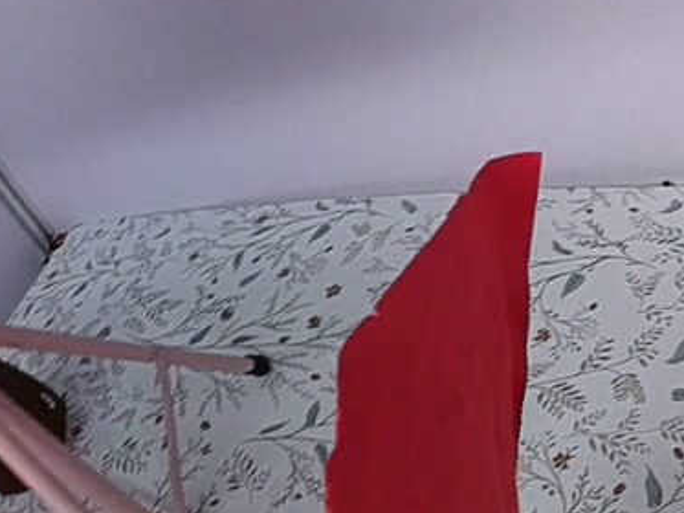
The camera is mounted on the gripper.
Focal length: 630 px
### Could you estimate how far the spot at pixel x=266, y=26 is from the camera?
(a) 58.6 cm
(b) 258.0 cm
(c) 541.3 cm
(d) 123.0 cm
a

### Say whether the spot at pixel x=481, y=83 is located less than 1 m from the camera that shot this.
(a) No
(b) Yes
b

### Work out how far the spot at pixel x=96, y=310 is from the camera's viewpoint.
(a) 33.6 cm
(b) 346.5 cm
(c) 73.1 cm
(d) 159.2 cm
c

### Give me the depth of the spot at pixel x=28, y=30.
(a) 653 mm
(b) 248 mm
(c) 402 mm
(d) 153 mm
a

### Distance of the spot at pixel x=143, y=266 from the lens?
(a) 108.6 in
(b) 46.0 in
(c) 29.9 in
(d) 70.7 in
c

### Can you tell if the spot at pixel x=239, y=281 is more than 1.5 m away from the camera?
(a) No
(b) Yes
a

